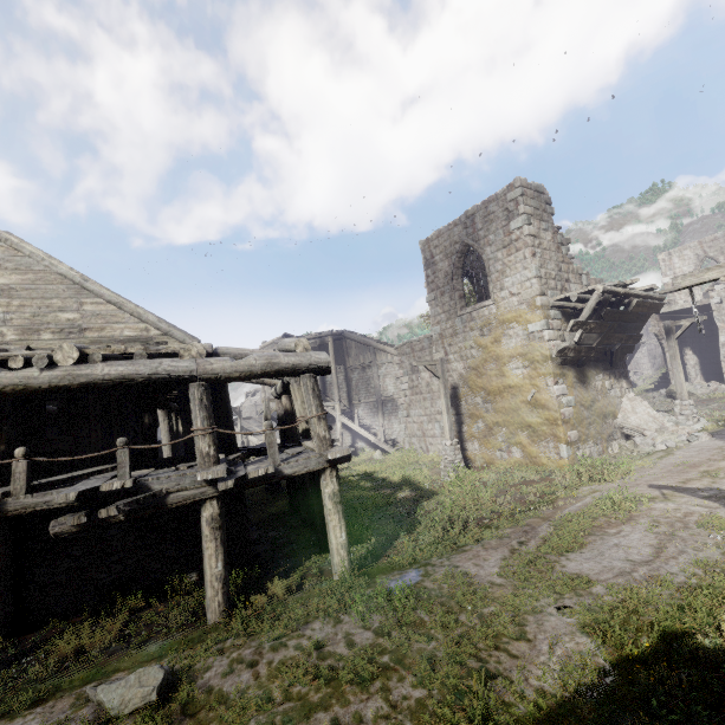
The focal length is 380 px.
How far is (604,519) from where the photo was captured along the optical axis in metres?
8.59

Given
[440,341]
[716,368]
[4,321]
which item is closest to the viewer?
[4,321]

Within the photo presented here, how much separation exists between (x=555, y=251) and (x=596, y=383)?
5703mm

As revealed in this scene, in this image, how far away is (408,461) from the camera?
2187cm

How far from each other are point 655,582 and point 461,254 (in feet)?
47.1

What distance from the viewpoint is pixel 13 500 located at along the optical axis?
254 inches

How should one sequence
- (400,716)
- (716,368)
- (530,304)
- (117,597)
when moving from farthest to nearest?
1. (716,368)
2. (530,304)
3. (117,597)
4. (400,716)

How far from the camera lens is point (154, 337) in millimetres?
10036

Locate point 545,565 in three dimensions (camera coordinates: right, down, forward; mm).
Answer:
(3375, 3738, 6907)

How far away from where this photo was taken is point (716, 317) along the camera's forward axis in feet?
80.3

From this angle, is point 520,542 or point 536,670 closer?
point 536,670

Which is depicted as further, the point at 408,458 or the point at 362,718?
the point at 408,458

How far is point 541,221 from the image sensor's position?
599 inches

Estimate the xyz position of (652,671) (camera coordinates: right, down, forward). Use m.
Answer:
(3.31, 3.52, 4.27)

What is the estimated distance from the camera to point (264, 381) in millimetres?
15188

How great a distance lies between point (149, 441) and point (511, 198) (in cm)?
1649

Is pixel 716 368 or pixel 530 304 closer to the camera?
pixel 530 304

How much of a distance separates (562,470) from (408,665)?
11.0m

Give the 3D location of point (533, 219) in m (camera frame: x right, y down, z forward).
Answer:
(6.83, -5.69, 14.97)

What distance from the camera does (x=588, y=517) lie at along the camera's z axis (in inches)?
345

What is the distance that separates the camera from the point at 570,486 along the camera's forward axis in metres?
11.7

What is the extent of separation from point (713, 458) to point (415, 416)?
13.4 m

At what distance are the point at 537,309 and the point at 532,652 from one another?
471 inches
